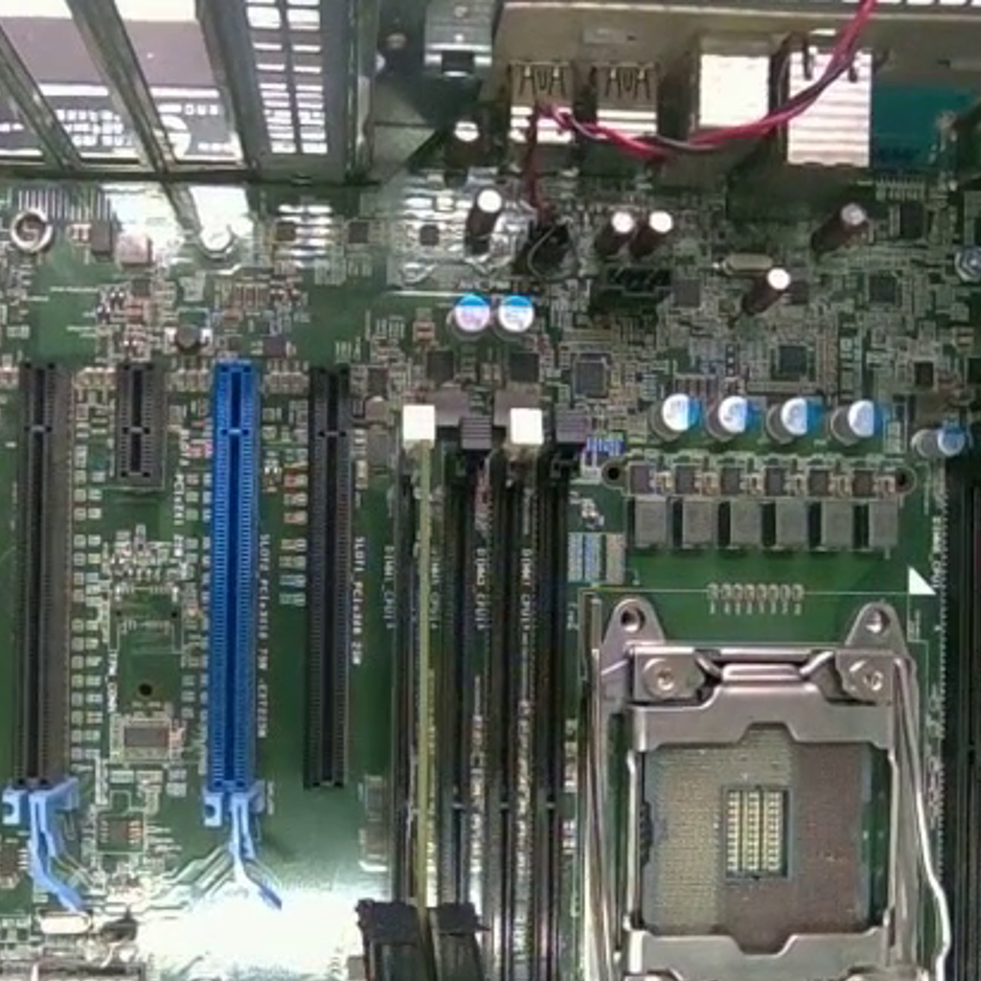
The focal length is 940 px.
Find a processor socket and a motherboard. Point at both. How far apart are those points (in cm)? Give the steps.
Processor socket: pixel (762, 877), depth ≈ 21.1 cm
Motherboard: pixel (278, 566), depth ≈ 21.0 cm
Offset across the image ≈ 13.0 cm
Depth offset = 21.1 − 21.0 = 0.1 cm
Straight-line distance = √(offset across the image² + depth offset²) = √(13.0² + 0.1²) = 13.0 cm
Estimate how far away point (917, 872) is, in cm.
21.2
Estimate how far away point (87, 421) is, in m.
0.209
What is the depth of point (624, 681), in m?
0.210
